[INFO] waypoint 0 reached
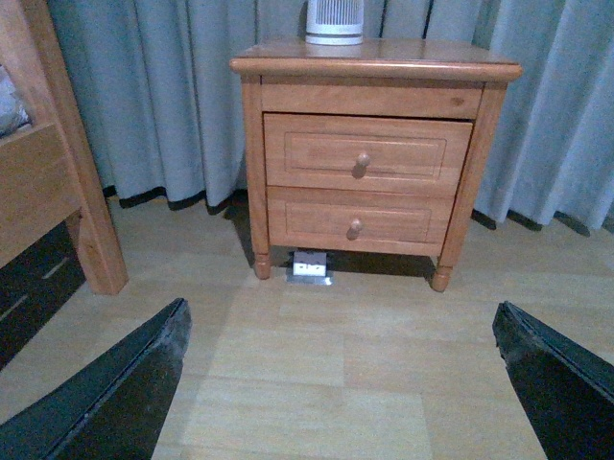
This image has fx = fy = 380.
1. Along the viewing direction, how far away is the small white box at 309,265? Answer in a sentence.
The small white box at 309,265 lies at roughly 927mm from the camera.
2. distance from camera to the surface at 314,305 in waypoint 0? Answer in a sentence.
The picture puts the surface at 314,305 in waypoint 0 at a depth of 846mm.
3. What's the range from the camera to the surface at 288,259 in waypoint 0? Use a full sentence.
The distance between the camera and the surface at 288,259 in waypoint 0 comes out to 989mm.
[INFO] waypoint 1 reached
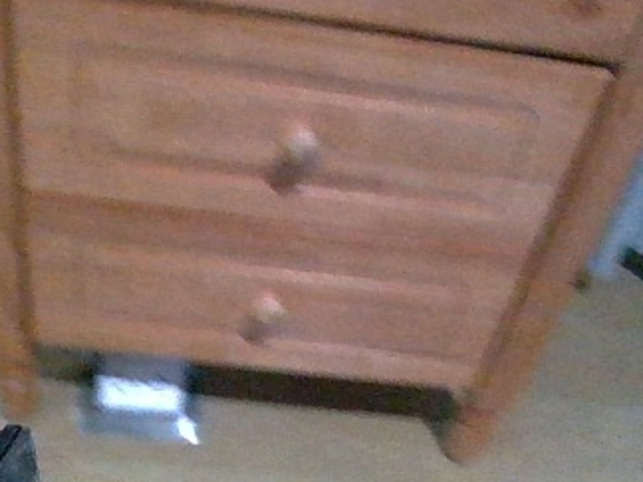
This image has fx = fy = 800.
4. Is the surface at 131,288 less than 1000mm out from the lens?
yes
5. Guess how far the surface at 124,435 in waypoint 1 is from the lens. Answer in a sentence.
The picture puts the surface at 124,435 in waypoint 1 at a depth of 700mm.
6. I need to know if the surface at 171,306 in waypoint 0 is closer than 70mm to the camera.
no
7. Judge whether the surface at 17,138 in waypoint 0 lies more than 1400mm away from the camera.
no
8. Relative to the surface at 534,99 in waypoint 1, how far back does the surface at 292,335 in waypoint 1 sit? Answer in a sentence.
Along the depth axis, the surface at 292,335 in waypoint 1 lies beyond the surface at 534,99 in waypoint 1 by 113mm.
